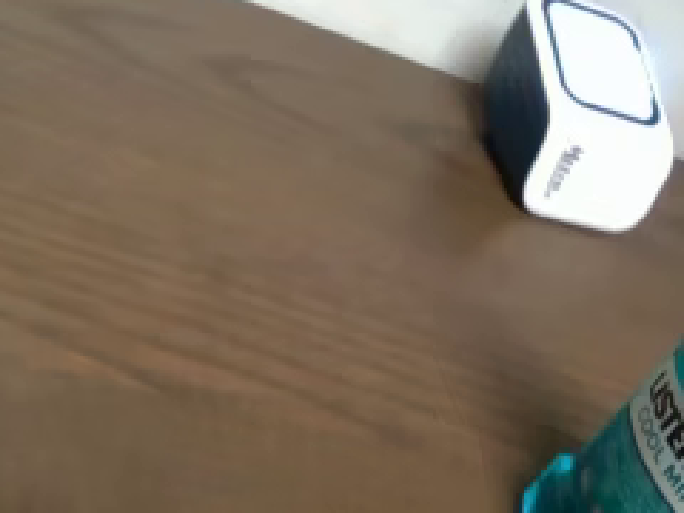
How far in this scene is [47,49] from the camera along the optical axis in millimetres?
458

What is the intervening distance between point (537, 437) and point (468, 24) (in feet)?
1.083

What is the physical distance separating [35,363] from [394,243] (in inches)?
7.66

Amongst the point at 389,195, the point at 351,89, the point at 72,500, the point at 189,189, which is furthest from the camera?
the point at 351,89

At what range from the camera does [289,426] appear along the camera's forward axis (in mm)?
329

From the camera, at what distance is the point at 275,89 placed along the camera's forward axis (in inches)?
20.48

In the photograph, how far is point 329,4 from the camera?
0.604 m

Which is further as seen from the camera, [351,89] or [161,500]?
[351,89]

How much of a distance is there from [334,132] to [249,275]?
0.149 meters

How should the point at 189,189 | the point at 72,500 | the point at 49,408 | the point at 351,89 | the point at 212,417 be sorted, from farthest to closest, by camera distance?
the point at 351,89 → the point at 189,189 → the point at 212,417 → the point at 49,408 → the point at 72,500

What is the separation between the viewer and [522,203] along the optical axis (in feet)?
1.713

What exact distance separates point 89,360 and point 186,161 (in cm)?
14.0

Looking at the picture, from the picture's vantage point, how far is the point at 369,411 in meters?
0.352

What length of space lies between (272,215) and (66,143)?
0.095 meters

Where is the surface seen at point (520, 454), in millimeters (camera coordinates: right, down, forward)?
(71, 80, 368)

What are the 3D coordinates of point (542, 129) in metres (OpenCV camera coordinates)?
(0.109, -0.068, 0.504)

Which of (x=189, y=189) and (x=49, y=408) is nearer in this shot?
(x=49, y=408)

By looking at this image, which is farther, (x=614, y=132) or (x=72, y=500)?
(x=614, y=132)

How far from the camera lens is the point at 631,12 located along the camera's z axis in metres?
0.621

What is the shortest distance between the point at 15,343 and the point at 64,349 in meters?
0.016

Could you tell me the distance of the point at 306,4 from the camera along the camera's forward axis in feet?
1.977

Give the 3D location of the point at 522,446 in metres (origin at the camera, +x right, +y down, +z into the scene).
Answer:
(0.073, 0.077, 0.371)

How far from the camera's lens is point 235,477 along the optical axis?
303 mm
